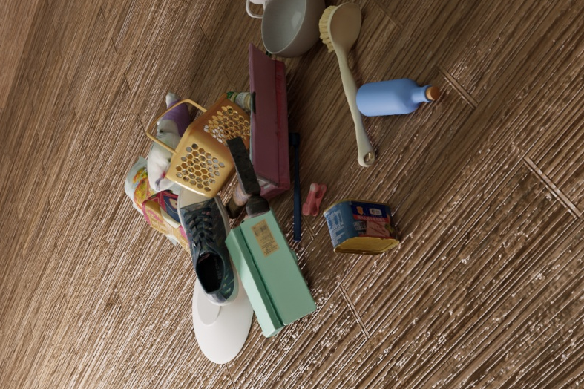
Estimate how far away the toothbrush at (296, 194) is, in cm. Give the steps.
Opposite edges: (294, 132), (297, 242)
Real size across the line of sight ≈ 18.5 cm
Apparent size = √((297 − 294)² + (242 − 132)²) = 110 px
Focal length ≈ 680 px
Distance from the camera = focal length × real size ÷ apparent size = 680 × 18.5 ÷ 110 = 114.4 cm
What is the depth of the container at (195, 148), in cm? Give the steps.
Opposite edges: (146, 136), (250, 136)
Real size across the line of sight ≈ 18.9 cm
Apparent size = 250 − 146 = 104 px
Distance from the camera = focal length × real size ÷ apparent size = 680 × 18.9 ÷ 104 = 123.6 cm
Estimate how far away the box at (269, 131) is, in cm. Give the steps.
Opposite edges: (263, 52), (269, 199)
Real size across the line of sight ≈ 25.0 cm
Apparent size = √((269 − 263)² + (199 − 52)²) = 147 px
Distance from the camera = focal length × real size ÷ apparent size = 680 × 25.0 ÷ 147 = 115.6 cm
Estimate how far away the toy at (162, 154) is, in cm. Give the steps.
Opposite edges: (174, 93), (156, 192)
Real size across the line of sight ≈ 21.7 cm
Apparent size = √((174 − 156)² + (192 − 93)²) = 101 px
Distance from the camera = focal length × real size ÷ apparent size = 680 × 21.7 ÷ 101 = 146.1 cm
